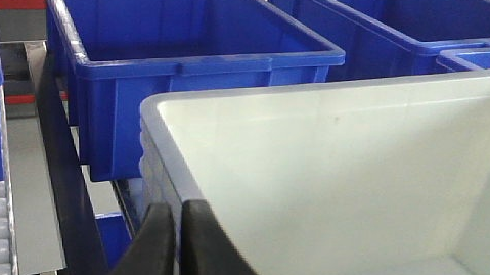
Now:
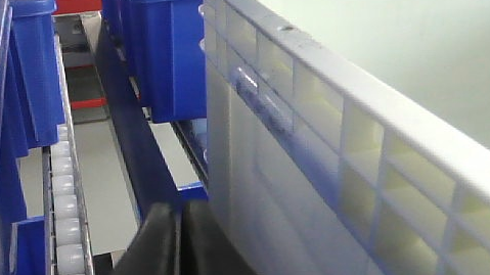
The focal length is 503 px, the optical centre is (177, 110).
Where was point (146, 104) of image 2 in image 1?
[85, 162]
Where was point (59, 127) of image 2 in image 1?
out of view
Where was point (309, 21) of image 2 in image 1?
[237, 145]
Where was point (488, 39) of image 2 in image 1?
[387, 158]
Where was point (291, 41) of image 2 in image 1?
hidden
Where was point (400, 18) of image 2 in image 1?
[314, 143]
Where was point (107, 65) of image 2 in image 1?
[49, 111]
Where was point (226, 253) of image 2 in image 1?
on the gripper
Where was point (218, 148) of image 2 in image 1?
hidden
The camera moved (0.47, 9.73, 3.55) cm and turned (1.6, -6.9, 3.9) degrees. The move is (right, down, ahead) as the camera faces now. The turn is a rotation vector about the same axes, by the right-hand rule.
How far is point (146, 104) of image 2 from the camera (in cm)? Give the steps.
In image 1: (85, 162)
Lens distortion: small
With the camera's turn undone = (85, 162) rotated by (-1.6, 6.9, -3.9) degrees = (150, 179)
Disparity in y = 179 - 104 = 75 px
Pixels from centre = 179 - 110 = 69 px
Depth = (focal length * move down - pixels from centre * move ahead) / disparity = (503 * 9.73 - 69 * 3.55) / 75 = (4894.19 - 244.95) / 75 = 4649.24 / 75 = 62.0 cm
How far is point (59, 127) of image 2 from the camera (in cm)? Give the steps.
In image 1: out of view, so can't triangulate
Depth by eye ≈ 60.1 cm
